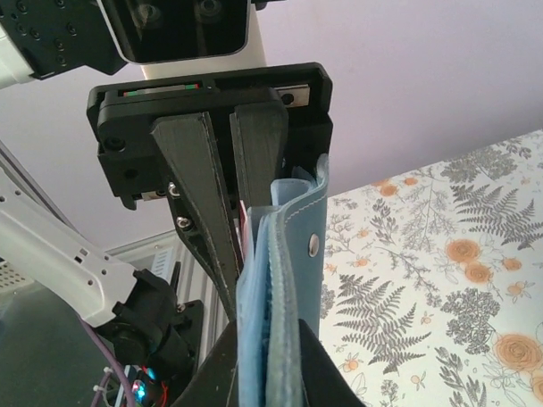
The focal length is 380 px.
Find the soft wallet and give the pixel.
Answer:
(278, 280)

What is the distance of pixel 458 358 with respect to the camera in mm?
400

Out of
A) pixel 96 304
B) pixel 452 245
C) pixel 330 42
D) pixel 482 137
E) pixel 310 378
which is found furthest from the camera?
pixel 482 137

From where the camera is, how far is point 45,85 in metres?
0.595

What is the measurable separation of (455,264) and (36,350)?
2.193ft

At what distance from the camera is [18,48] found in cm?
21.8

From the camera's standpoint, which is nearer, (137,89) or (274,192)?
(274,192)

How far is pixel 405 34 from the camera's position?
57.3 cm

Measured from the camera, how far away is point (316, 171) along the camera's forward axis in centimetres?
17.0

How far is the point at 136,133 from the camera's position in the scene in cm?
14.5

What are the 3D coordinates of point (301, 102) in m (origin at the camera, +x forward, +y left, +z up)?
(0.167, -0.013, 0.044)

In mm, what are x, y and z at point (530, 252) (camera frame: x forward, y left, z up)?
(467, -315, -59)

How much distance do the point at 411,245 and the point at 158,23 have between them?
494 millimetres

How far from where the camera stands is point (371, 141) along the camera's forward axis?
0.676m

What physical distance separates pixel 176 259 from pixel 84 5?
558 mm

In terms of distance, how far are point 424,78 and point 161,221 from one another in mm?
543

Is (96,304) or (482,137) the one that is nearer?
(96,304)

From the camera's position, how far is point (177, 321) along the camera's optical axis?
0.549 m
